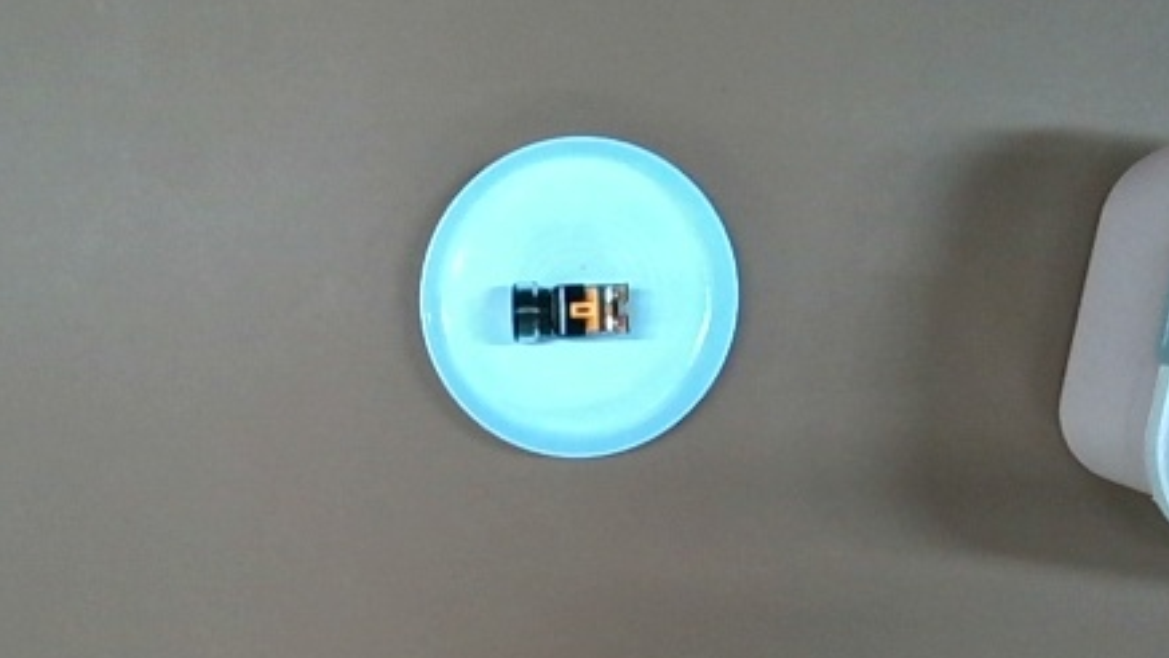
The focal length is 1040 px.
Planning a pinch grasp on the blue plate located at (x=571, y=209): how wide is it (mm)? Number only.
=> 185
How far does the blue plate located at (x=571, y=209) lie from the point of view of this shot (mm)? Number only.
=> 610
